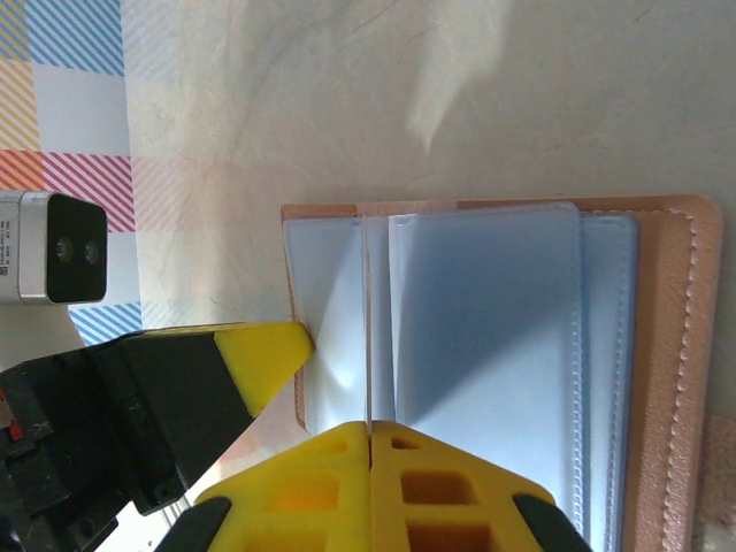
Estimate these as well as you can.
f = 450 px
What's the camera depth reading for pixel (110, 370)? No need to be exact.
16 cm.

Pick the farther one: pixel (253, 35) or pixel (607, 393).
Pixel (253, 35).

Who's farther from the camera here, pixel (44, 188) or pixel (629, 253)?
Pixel (44, 188).

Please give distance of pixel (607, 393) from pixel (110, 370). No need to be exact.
16 cm.

